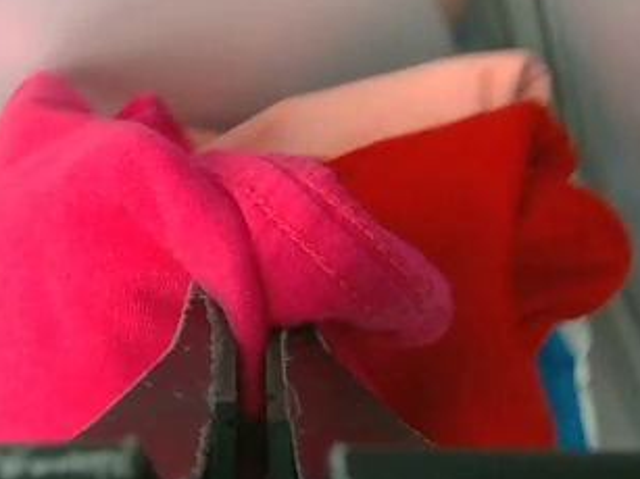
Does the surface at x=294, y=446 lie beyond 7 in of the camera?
No.
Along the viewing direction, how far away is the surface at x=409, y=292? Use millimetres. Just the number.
125
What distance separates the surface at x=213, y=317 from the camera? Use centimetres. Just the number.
12.1
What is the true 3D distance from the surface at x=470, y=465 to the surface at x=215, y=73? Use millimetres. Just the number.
287
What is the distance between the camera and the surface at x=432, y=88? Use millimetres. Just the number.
252
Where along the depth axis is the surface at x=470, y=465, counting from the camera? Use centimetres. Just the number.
3.5
